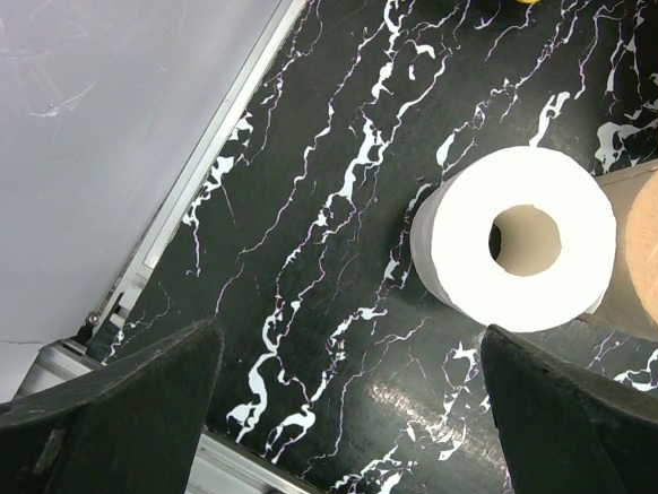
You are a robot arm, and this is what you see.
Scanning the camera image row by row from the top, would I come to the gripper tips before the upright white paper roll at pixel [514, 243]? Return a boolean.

false

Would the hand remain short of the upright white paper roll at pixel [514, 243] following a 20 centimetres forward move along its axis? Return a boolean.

false

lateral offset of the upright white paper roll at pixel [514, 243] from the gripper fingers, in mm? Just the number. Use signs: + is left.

-114

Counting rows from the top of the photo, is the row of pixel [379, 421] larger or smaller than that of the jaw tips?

larger

